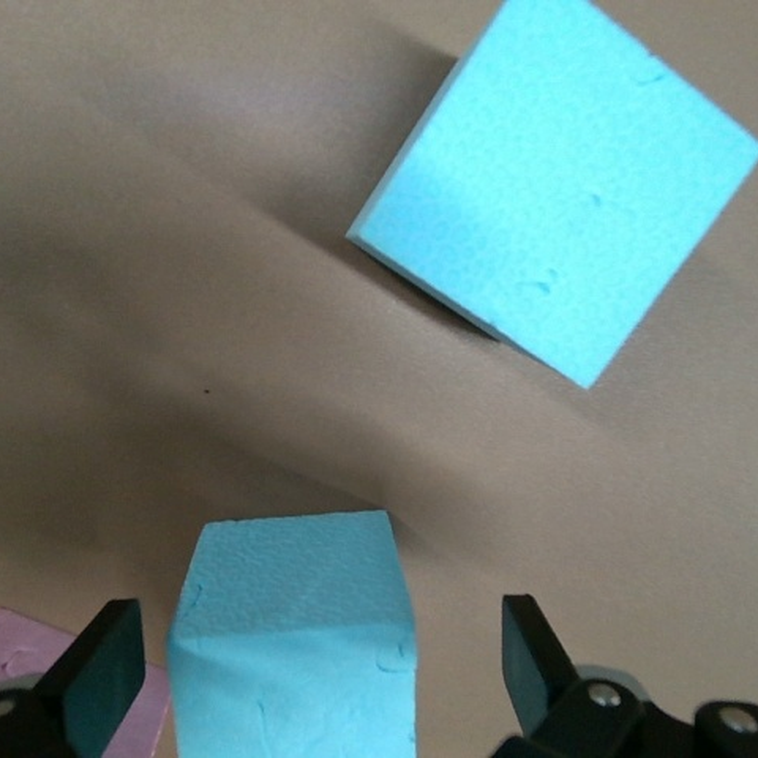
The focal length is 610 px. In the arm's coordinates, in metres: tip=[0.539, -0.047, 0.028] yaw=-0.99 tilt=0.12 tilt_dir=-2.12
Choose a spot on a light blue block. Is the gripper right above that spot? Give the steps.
Light blue block: pixel (297, 630)
Going straight down, the gripper lands at: (323, 604)
Error right in the picture ≈ -0.005 m
Error up in the picture ≈ 0.008 m (as if seen from straight overhead; perspective puts the point's pixel below the landing spot)
Picture right, in the arm's axes = (cos(yaw), sin(yaw)) = (cos(-0.99), sin(-0.99)) = (0.549, -0.836)
Picture up, in the arm's axes = (-sin(yaw), cos(yaw)) = (0.836, 0.549)
Move = error right × picture right + error up × picture up = -0.005 × (0.549, -0.836) + 0.008 × (0.836, 0.549) = (0.004, 0.009) m
New position = tip + move = (0.539, -0.047) + (0.004, 0.009) = (0.543, -0.038) m
Length of the move = √(0.004² + 0.009²) = 0.010 m
Lined up (within 0.02 m)? 0.010 < 0.02, so yes
